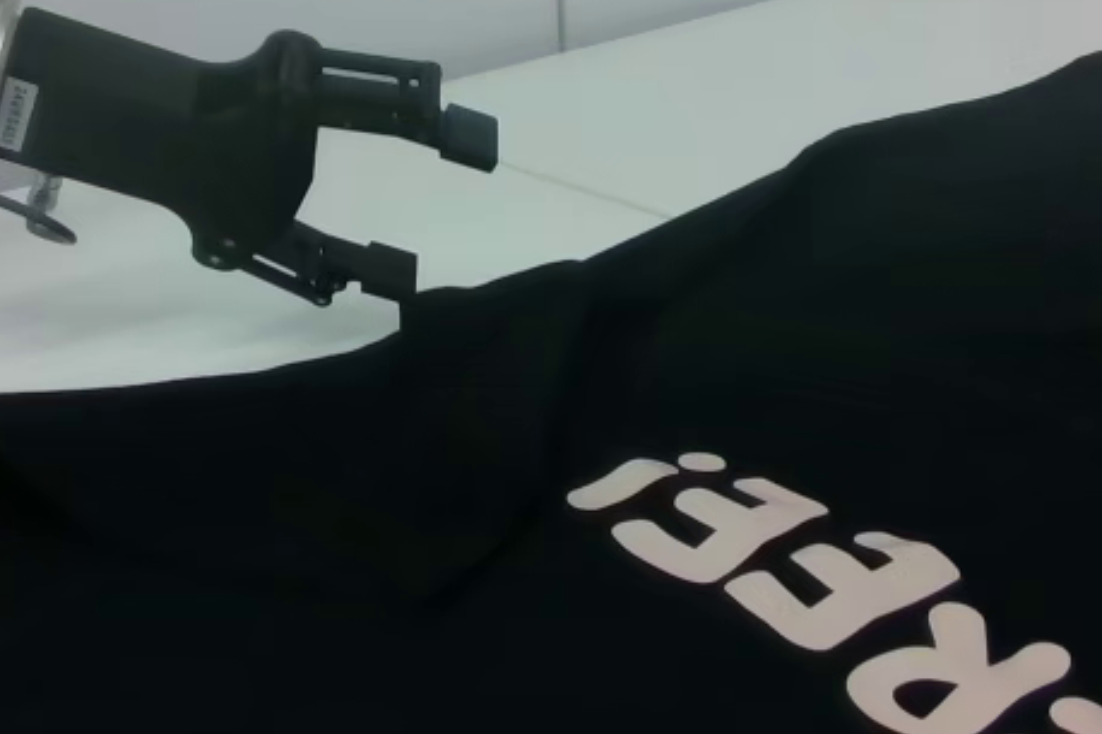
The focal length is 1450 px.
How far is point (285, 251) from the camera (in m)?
0.499
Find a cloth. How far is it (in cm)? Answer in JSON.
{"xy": [761, 525], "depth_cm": 39.1}
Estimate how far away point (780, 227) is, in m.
0.600
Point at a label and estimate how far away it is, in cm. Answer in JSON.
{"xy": [20, 97], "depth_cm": 44.4}
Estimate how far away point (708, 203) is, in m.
0.642
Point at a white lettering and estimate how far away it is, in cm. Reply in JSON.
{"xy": [987, 691], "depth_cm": 32.0}
